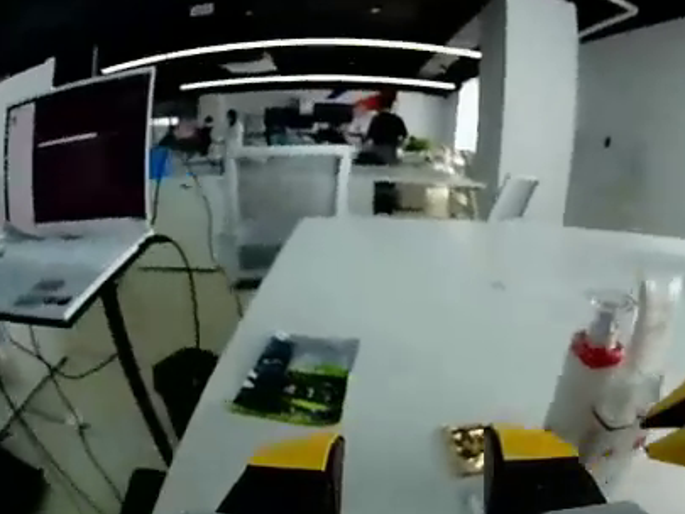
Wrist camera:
What distance separates the green leaflet at (291, 379) from the camera? A rough figure will do. Reply in plain English.
Its depth is about 384 mm.
Along the viewing direction, how far away is the tube at (648, 342)? A rough figure will do. Reply in plain English.
196 mm.
The bottle at (587, 360) is how far from the camera? A rough figure will do. Reply in plain English.
It's about 206 mm away.
Hey, which is nearer the camera, the spot at pixel (449, 377) or the spot at pixel (141, 428)? Reply in plain English.
The spot at pixel (449, 377) is in front.
Depth-wise, the spot at pixel (425, 66) or the spot at pixel (246, 183): which comes first? Reply in plain English.
the spot at pixel (246, 183)
